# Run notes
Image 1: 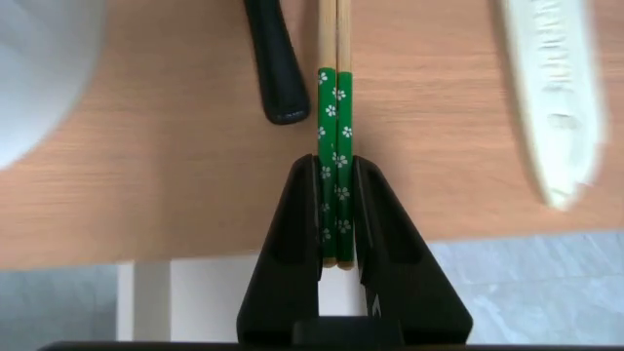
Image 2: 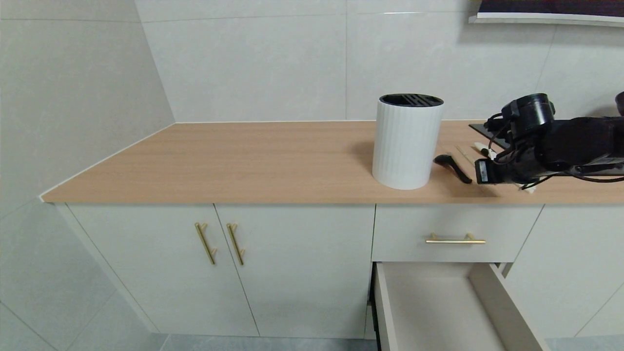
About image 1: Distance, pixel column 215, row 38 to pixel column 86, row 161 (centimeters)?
9 centimetres.

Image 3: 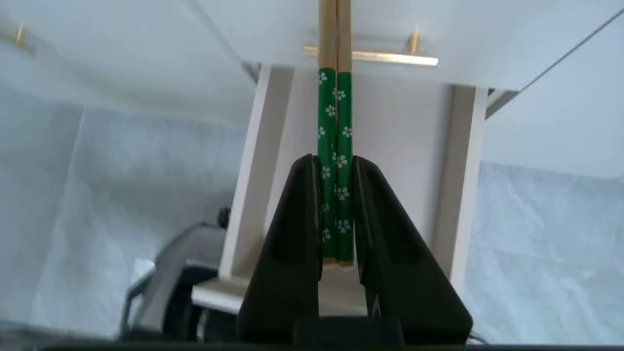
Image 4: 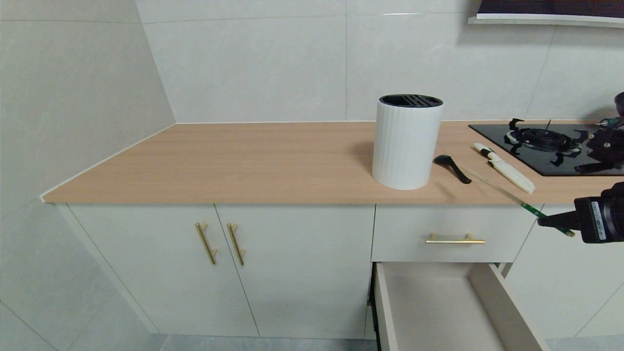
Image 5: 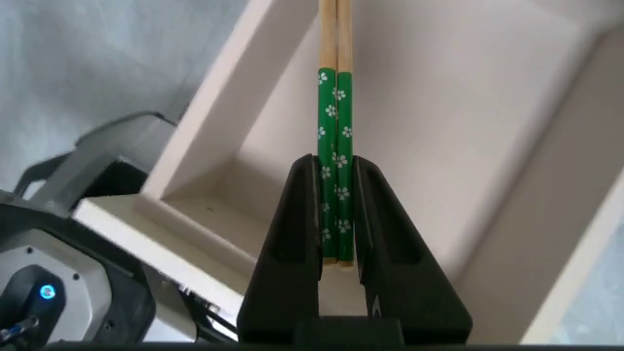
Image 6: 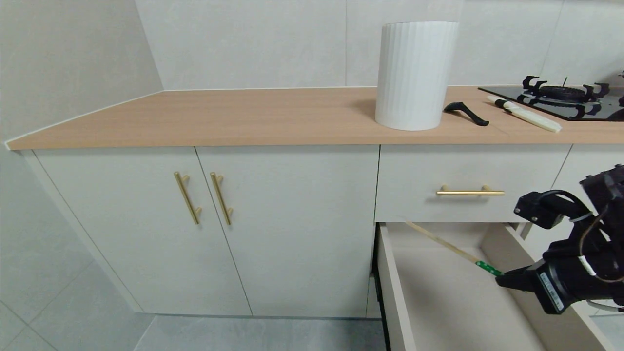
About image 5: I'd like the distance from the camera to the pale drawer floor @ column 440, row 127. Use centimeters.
42 centimetres.

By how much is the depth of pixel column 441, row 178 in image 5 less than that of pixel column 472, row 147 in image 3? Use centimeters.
9 centimetres.

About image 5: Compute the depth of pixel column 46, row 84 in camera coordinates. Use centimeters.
82 centimetres.

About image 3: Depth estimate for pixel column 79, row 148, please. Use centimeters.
115 centimetres.

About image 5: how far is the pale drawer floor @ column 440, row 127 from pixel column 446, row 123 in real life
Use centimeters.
1 centimetre.

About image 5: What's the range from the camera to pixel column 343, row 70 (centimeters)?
17 centimetres.

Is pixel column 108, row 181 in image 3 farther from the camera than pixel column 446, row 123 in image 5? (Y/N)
Y.

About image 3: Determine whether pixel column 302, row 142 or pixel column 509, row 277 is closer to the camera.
Pixel column 302, row 142.

